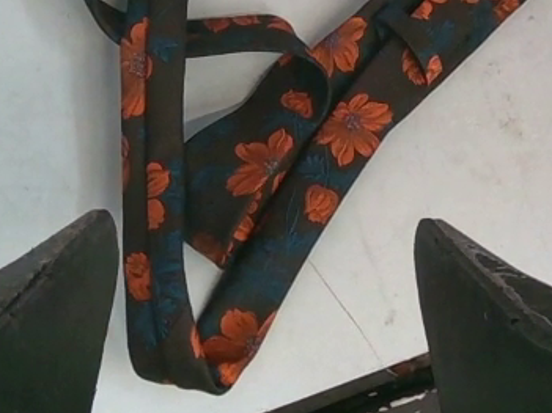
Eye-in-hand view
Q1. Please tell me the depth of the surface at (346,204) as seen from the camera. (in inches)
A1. The camera is 14.8 inches from the surface at (346,204).

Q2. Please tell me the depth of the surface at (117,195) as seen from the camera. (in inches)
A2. The camera is 13.6 inches from the surface at (117,195).

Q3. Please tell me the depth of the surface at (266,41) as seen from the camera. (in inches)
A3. The camera is 14.0 inches from the surface at (266,41).

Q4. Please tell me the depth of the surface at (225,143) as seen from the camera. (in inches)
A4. The camera is 13.6 inches from the surface at (225,143).

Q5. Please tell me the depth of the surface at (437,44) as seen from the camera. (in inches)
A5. The camera is 15.0 inches from the surface at (437,44).

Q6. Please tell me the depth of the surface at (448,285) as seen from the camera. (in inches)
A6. The camera is 4.8 inches from the surface at (448,285).

